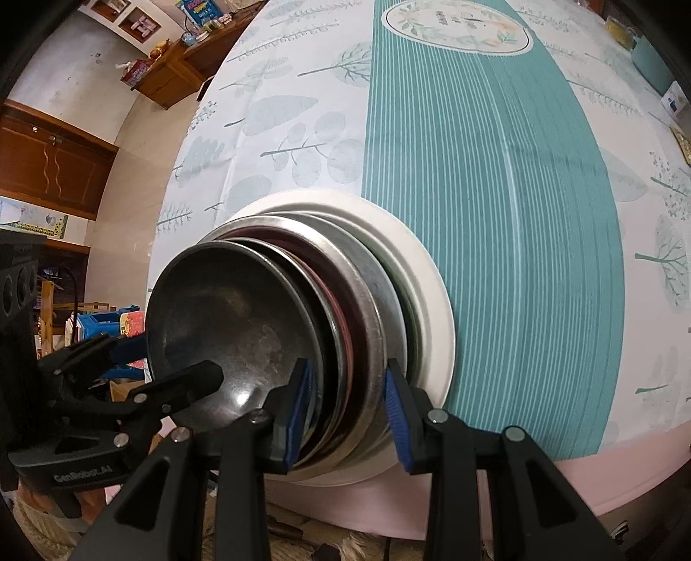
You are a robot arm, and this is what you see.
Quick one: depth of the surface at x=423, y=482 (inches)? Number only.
6.3
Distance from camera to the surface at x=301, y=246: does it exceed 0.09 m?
yes
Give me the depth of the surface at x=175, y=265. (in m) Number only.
0.115
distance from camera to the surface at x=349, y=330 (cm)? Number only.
11.0
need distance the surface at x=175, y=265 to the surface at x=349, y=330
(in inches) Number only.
3.7
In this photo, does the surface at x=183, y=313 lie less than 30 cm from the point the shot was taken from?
yes
